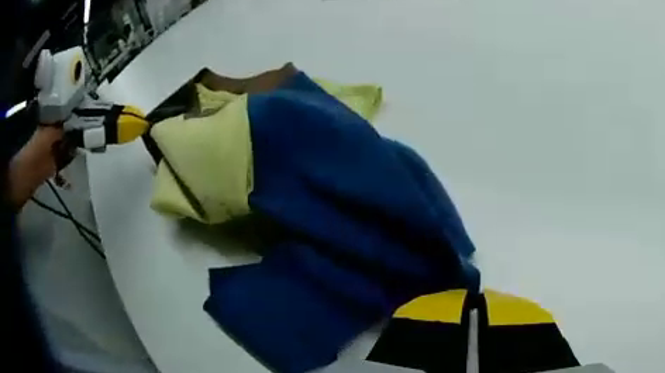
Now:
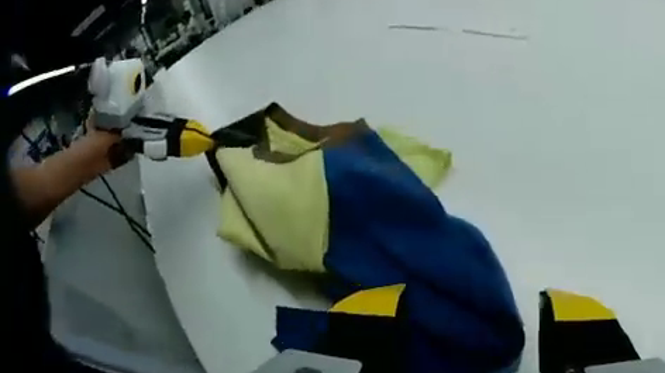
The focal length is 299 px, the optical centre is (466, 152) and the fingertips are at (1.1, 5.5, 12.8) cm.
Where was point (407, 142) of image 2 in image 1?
[340, 89]
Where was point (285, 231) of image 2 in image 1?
[210, 176]
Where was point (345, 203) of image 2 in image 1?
[269, 138]
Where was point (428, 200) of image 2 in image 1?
[358, 125]
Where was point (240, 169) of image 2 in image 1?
[171, 132]
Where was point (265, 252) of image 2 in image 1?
[195, 211]
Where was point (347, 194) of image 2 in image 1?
[270, 129]
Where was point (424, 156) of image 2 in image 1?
[356, 97]
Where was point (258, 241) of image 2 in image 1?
[189, 201]
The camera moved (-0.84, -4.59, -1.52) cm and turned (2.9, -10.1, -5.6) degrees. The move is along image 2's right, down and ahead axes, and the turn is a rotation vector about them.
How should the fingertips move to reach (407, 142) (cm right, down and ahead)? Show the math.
Match in image 1: (340, 89)
Lens distortion: too large to triangulate
Depth by eye ≈ 28.0 cm
Right of the camera = (x − centre x) × depth / focal length = (407 − 466) × 28.0 / 299 = -5.5 cm
Down from the camera = (y − centre y) × depth / focal length = (142 − 152) × 28.0 / 299 = -0.9 cm
Offset = (right, down, depth) − fingertips = (-5.5, -0.9, 28.0) − (1.1, 5.5, 12.8) = (-6.6, -6.4, 15.2) cm
Would the fingertips close on that exact spot? no
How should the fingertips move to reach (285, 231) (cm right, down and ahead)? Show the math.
Match in image 1: (210, 176)
Lens distortion: too large to triangulate
Depth by eye ≈ 17.0 cm
Right of the camera ≈ -12.2 cm
Down from the camera ≈ 5.4 cm
Offset = (right, down, depth) − fingertips = (-12.2, 5.4, 17.0) − (1.1, 5.5, 12.8) = (-13.3, -0.1, 4.2) cm
Would the fingertips close on that exact spot? no
